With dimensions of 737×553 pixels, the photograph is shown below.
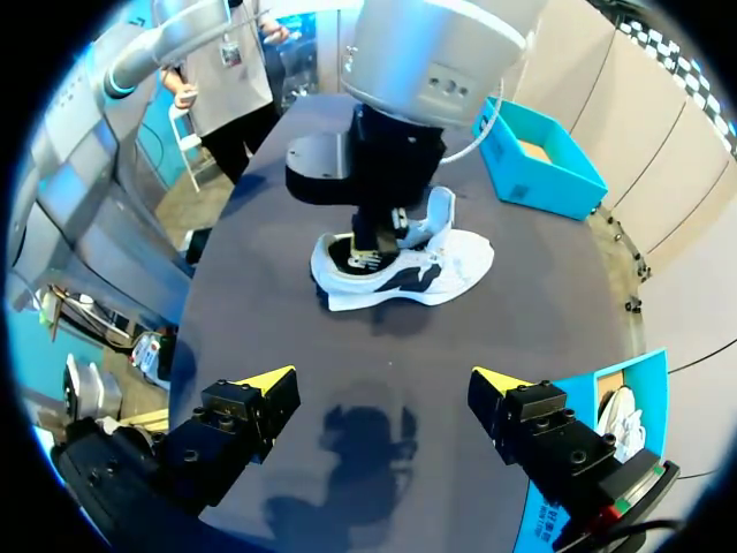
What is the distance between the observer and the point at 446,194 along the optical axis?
10.30 inches

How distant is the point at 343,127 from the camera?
0.608 metres

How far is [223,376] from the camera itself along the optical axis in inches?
12.21

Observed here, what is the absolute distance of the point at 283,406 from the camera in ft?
0.297

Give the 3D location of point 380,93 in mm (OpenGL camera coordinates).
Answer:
(-2, 100, -100)

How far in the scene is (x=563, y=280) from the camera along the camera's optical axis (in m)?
0.420

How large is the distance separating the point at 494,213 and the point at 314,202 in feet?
1.440

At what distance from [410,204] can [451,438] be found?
1.047 ft

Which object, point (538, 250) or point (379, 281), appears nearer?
point (379, 281)

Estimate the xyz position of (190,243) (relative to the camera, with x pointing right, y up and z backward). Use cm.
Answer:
(-92.8, 19.0, -87.5)

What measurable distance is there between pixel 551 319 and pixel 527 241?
0.582 feet

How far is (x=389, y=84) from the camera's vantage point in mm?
94

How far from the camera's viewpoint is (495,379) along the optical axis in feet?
0.310

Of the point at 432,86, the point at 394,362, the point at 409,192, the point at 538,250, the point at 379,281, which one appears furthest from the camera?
the point at 538,250

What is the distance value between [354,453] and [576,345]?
44.6cm

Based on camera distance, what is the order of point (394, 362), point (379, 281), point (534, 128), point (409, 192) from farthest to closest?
point (534, 128) > point (394, 362) > point (379, 281) > point (409, 192)

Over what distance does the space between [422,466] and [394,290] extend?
26.9cm

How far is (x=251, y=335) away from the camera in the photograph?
34.4 cm

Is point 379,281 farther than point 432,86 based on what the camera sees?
Yes

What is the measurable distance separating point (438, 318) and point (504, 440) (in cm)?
30.7

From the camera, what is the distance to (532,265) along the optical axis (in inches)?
16.94

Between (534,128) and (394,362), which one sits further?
(534,128)

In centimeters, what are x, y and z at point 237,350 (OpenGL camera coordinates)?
(-23.8, -10.9, -33.1)
